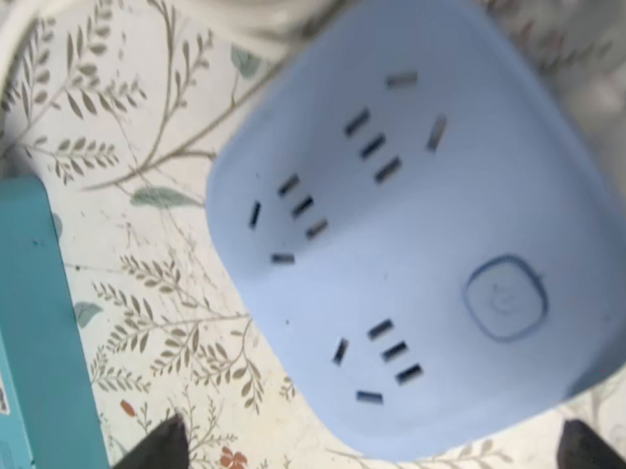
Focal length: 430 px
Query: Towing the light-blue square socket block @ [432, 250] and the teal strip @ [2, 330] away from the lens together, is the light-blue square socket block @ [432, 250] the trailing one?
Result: yes
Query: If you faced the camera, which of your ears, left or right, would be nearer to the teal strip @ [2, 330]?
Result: right
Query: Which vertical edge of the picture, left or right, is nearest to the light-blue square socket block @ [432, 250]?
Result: right
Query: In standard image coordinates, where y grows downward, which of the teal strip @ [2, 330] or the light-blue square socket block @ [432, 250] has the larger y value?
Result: the teal strip
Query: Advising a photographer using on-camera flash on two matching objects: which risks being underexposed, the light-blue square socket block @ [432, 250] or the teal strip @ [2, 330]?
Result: the teal strip
